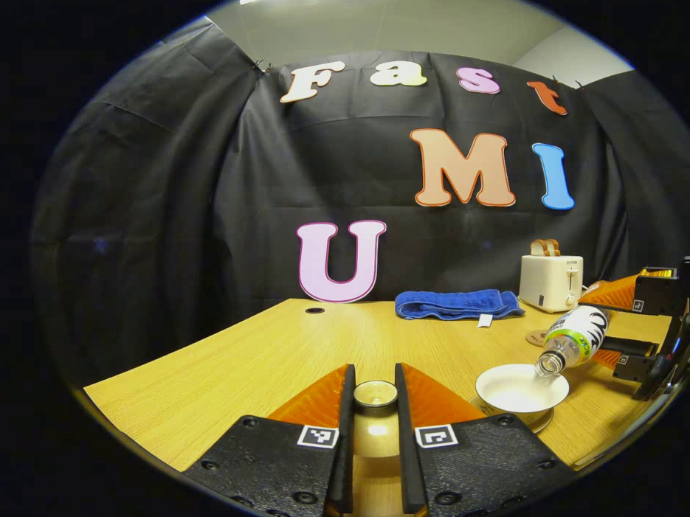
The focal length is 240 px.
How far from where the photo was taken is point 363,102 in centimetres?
76.7

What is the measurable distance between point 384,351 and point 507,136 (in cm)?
95.3

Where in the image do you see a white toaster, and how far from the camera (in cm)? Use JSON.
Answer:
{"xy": [551, 283], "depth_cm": 43.0}

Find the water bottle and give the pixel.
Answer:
(574, 337)

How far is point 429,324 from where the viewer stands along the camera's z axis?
0.493m

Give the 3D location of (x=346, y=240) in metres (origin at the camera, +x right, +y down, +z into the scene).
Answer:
(0.004, -0.074, 0.833)

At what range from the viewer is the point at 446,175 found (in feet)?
2.266

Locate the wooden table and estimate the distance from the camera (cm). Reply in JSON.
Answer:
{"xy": [237, 368], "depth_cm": 28.1}

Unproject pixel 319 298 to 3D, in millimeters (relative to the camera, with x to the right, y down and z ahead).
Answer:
(-90, 153, 792)

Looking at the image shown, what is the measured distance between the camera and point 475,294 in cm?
60.6

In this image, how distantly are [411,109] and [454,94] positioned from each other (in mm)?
229

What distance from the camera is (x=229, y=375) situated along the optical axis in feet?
0.841

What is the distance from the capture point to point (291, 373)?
282mm

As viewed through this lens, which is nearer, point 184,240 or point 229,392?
point 229,392

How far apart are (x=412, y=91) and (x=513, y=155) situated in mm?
509

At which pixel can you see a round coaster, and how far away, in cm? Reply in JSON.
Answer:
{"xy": [536, 337], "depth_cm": 31.5}

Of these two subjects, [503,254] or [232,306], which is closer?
[503,254]

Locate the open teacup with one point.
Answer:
[522, 384]

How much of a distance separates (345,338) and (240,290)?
1.807ft

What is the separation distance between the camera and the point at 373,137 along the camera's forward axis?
76.0cm

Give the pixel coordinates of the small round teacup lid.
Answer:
[375,395]

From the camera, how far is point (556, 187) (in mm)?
620

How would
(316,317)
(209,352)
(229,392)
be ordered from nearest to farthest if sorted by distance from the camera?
1. (229,392)
2. (209,352)
3. (316,317)
